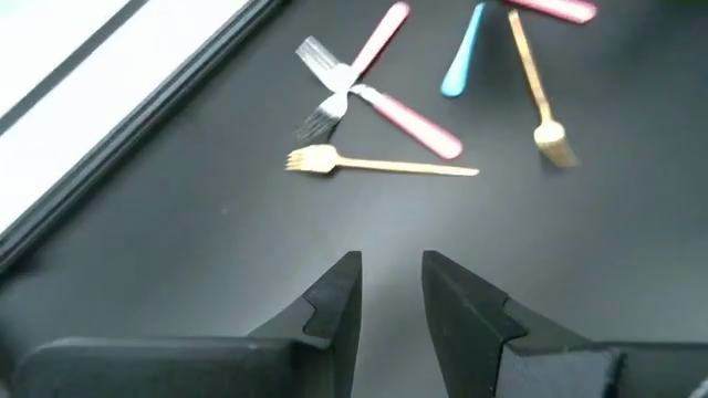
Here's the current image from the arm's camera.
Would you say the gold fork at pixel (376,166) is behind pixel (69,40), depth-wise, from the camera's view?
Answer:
no
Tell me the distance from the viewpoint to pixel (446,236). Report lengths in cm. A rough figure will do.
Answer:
33 cm
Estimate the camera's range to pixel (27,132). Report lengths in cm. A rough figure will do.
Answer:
39 cm
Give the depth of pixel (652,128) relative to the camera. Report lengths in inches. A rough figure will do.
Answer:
14 in
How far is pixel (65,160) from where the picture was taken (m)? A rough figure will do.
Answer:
0.38 m
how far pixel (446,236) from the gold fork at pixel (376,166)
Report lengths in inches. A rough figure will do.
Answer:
4 in
